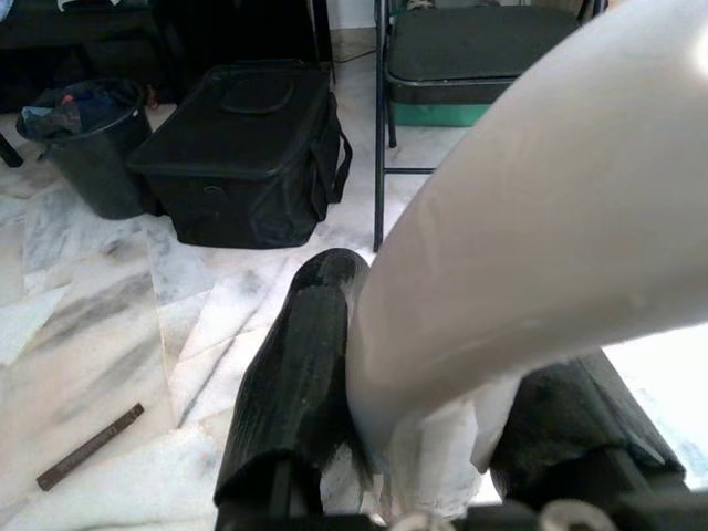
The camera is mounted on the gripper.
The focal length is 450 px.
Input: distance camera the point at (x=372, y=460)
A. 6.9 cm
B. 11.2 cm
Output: A. 6.9 cm
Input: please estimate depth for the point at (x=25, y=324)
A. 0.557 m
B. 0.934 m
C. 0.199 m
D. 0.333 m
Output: B. 0.934 m
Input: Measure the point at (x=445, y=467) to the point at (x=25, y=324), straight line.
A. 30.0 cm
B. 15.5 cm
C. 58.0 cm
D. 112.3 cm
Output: D. 112.3 cm
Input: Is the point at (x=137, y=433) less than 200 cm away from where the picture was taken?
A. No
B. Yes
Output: B. Yes
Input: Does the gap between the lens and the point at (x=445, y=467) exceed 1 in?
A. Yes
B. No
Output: A. Yes
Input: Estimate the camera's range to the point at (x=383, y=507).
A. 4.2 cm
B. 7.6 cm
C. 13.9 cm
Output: B. 7.6 cm
